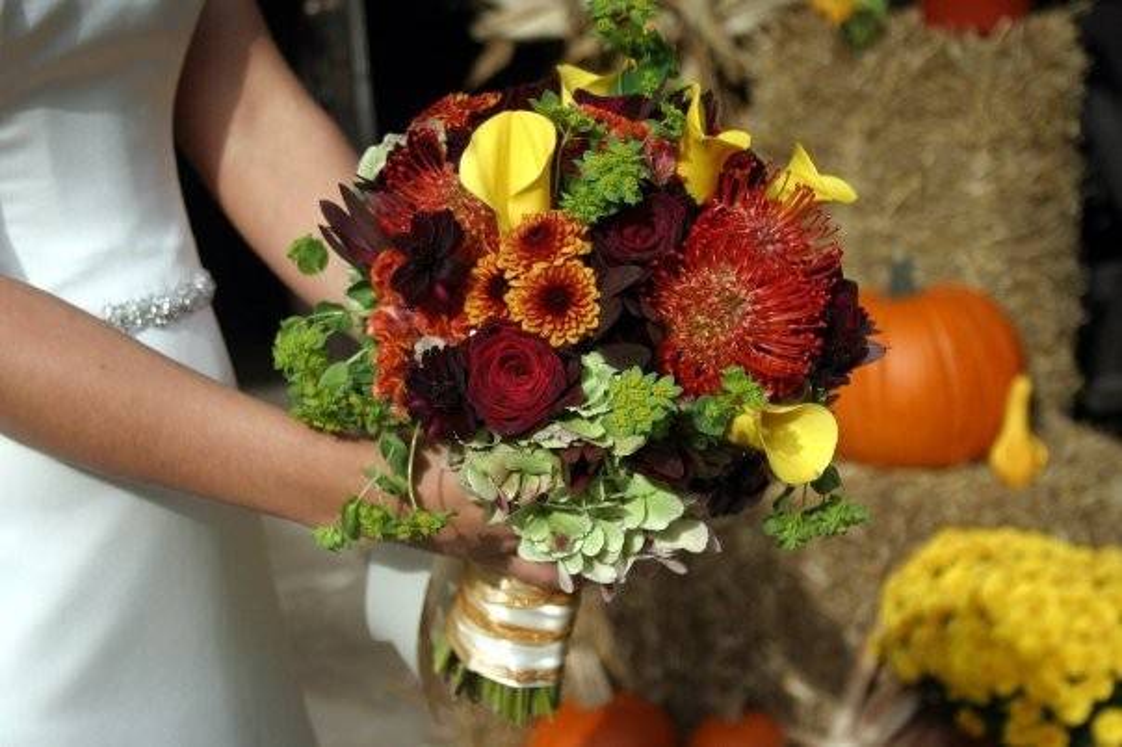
Q: Edge to edge, how wide is the red pincushion protea near (747,294) (meters)?
A: 0.097
Q: What does the yellow gourd near (1018,439) measure lengthwise (meters)?
A: 0.109
Q: The small pumpkin near (929,378) width (meters)?
A: 0.192
Q: Which one is more in the foreground, the gold ribbon wrap near (509,629) or the small pumpkin near (929,378)?
A: gold ribbon wrap
Q: Of the green hydrangea near (608,528) and the yellow gourd near (1018,439), which is a longer way from the camera?
A: yellow gourd
Q: Any idea how wide the yellow gourd near (1018,439) is (meters)?
A: 0.049
Q: Tell me how wide the gold ribbon wrap near (509,629) is. Measure in meters.
A: 0.061
